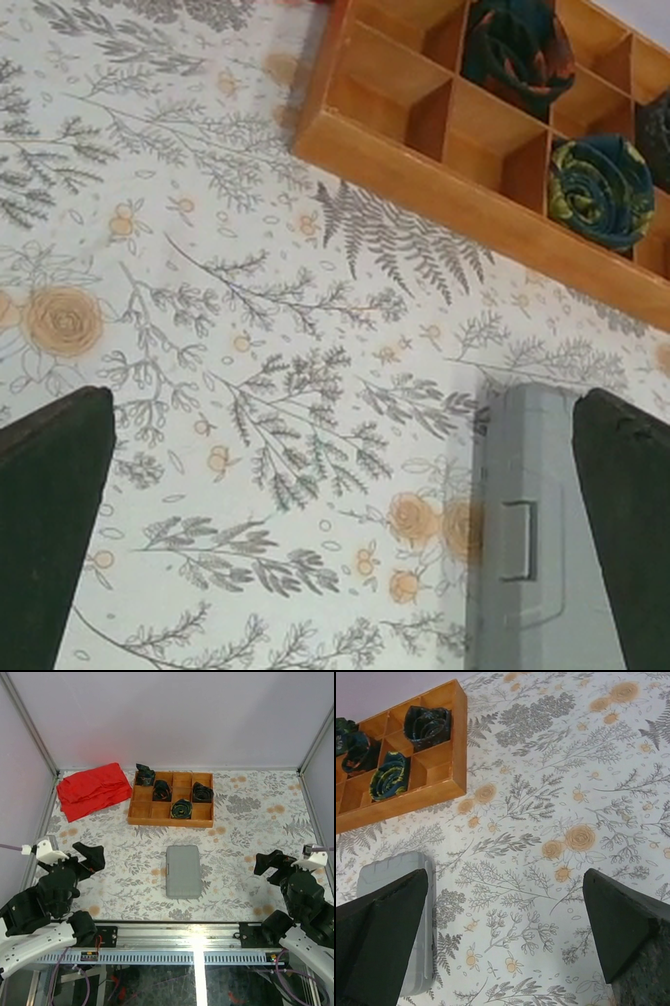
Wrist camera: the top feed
What's the left-right separation from the fingertips to the case at 534,616 in centimetres?

9.6 cm to the right

How far away along the pointing direction is the case at 534,616 from the gripper fingertips in centimetres?

About 5.1 cm

